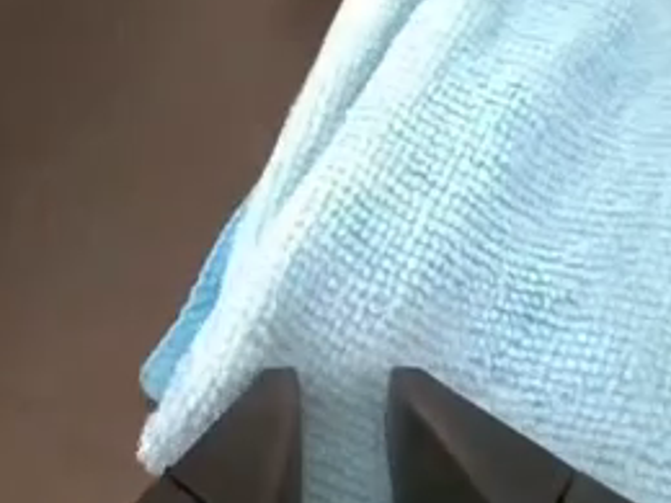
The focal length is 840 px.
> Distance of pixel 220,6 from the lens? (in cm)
15.1cm
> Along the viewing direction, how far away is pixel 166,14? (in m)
0.149m
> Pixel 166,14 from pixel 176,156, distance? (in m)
0.030m
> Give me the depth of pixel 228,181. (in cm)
13.6cm
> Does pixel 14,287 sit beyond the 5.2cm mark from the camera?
Yes
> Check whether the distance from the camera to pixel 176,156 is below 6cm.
No
